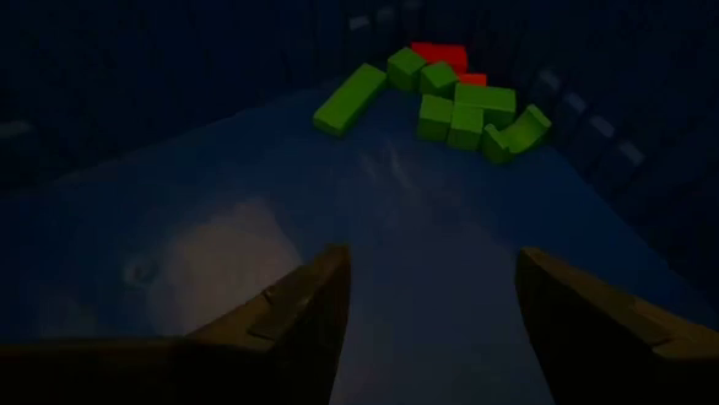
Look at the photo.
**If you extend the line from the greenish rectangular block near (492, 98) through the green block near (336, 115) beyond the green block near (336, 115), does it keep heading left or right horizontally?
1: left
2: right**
1: left

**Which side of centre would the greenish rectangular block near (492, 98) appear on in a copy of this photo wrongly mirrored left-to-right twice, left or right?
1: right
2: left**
1: right

